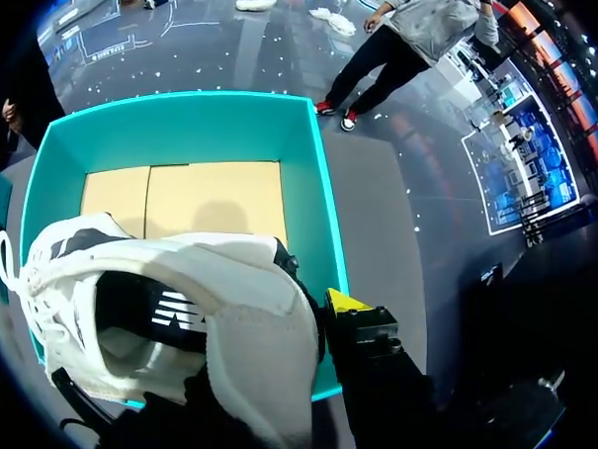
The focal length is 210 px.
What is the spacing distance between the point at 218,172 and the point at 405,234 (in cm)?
36.7

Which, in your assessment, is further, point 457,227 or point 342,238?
point 457,227

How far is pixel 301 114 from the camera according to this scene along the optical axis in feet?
0.724

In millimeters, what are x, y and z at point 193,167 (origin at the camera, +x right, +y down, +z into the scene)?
(-161, -84, 281)

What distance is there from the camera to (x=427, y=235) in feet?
4.423

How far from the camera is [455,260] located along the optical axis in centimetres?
140.1

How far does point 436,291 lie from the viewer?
1.263 metres

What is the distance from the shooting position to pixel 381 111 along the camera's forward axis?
1539 millimetres

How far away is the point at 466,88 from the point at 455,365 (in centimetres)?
464.2

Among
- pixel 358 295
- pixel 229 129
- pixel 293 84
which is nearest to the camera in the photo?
pixel 229 129

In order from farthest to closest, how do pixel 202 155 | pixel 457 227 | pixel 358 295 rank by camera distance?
pixel 457 227 > pixel 358 295 > pixel 202 155

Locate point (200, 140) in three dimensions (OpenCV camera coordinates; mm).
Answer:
(-130, -107, 236)

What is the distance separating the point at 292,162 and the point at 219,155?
109mm

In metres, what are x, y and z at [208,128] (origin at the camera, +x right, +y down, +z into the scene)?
(-0.111, -0.115, 0.217)

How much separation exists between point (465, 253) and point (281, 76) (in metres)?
2.126

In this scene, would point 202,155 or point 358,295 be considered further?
point 358,295

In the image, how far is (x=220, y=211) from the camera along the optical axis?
28.2 cm

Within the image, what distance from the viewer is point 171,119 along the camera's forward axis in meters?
0.186

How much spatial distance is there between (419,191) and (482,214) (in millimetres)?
1324

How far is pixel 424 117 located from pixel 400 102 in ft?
1.206

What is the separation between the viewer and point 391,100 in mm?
1664

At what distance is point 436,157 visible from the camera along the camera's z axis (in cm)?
165.2

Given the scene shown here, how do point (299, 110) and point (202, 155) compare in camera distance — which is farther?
point (202, 155)
